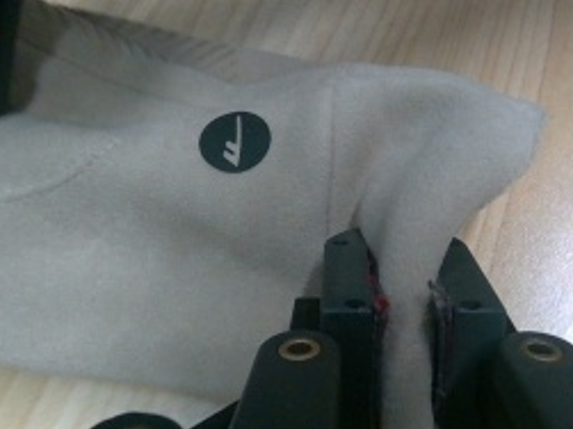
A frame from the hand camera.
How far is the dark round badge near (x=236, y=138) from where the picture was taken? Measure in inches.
Maybe 5 inches.
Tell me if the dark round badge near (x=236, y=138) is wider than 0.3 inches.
Yes
